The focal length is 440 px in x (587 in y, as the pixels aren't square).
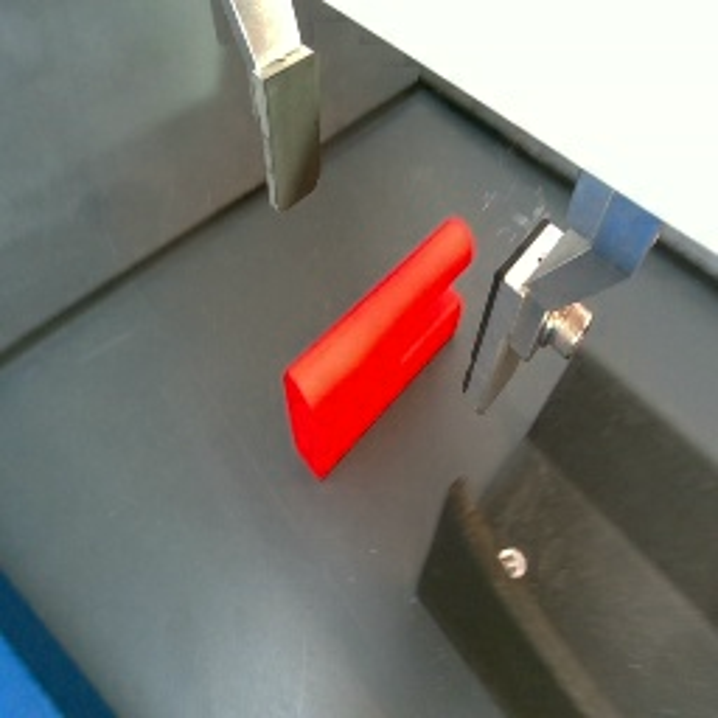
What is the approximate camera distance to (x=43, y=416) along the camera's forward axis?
22.1cm

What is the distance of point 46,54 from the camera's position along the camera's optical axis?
23.3cm

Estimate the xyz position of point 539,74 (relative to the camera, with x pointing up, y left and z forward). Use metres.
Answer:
(0.035, -0.031, 0.071)

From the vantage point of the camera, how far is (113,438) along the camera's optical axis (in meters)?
0.22

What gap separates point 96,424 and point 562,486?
0.23 meters

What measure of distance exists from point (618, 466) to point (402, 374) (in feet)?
0.32

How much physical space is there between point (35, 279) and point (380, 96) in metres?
0.25

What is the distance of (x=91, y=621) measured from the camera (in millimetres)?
177

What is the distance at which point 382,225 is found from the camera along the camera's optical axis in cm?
28.6

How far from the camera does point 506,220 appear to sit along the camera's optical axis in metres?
0.29

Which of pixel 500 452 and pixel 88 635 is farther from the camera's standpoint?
pixel 500 452

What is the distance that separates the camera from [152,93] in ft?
0.85

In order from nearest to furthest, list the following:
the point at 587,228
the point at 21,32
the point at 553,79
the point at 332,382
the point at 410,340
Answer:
the point at 553,79
the point at 587,228
the point at 332,382
the point at 410,340
the point at 21,32

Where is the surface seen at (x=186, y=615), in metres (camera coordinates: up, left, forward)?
(-0.078, 0.067, 0.178)

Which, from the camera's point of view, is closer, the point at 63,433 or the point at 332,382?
the point at 332,382

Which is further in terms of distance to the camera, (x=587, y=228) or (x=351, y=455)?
(x=351, y=455)

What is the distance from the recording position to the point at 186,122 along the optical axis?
269 millimetres

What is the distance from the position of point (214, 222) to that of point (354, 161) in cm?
10.6

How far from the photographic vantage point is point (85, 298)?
0.25 metres

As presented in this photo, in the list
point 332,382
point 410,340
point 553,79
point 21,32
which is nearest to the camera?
point 553,79

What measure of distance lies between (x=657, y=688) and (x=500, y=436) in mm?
92

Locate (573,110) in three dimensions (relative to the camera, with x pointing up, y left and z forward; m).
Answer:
(0.030, -0.035, 0.069)
